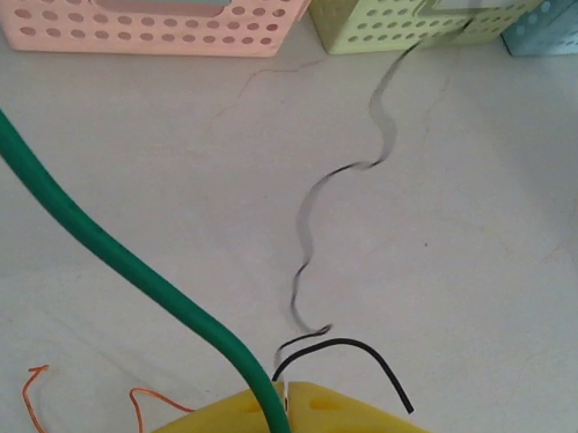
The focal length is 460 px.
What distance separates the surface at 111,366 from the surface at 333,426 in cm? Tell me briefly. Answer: 22.4 cm or so.
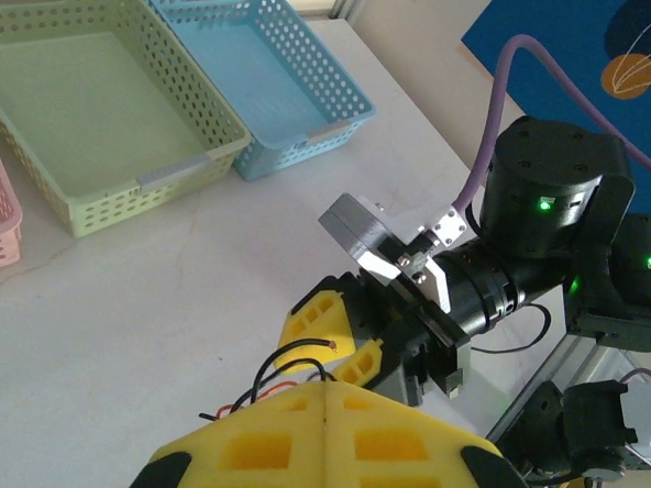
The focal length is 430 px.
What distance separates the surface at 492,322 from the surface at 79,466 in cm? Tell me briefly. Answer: 33.6 cm or so.
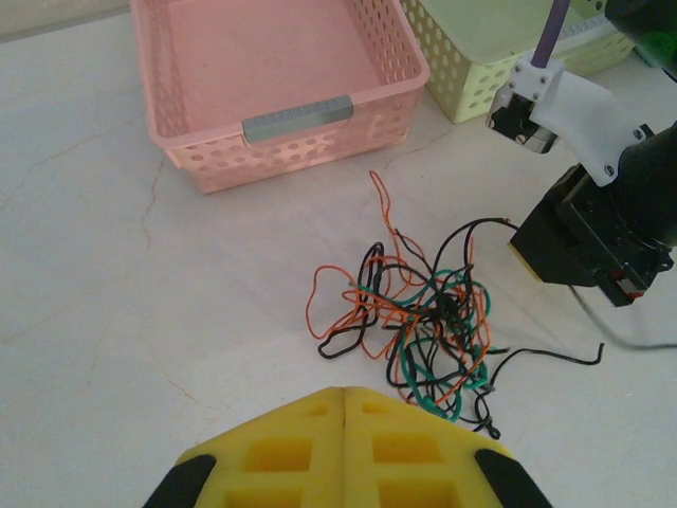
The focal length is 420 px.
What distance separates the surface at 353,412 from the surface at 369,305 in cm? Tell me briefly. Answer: 23.6 cm or so.
